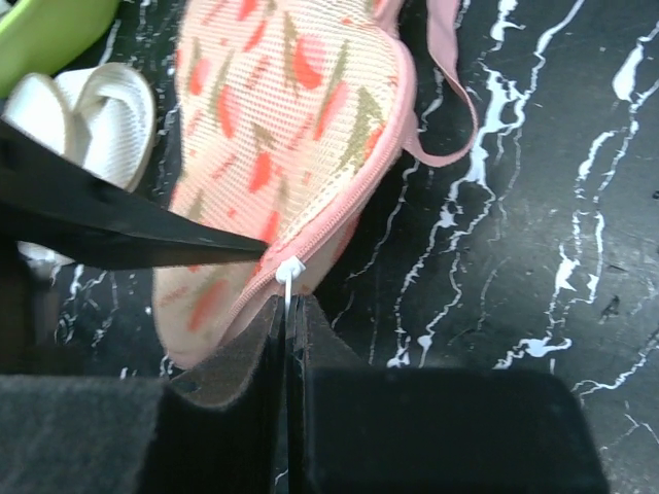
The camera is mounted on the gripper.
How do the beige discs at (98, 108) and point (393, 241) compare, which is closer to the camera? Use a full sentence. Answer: Between point (393, 241) and the beige discs at (98, 108), the nearer to the camera turns out to be point (393, 241).
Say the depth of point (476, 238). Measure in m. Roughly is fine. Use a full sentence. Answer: Point (476, 238) appears at a camera distance of 0.24 metres.
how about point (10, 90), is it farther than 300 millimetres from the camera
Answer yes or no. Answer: Yes
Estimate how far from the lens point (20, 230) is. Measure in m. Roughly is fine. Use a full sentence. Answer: From the viewpoint of this photo, point (20, 230) is 0.12 metres away.
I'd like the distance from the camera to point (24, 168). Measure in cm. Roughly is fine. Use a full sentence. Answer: From the viewpoint of this photo, point (24, 168) is 11 centimetres away.
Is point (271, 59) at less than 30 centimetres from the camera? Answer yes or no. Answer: Yes
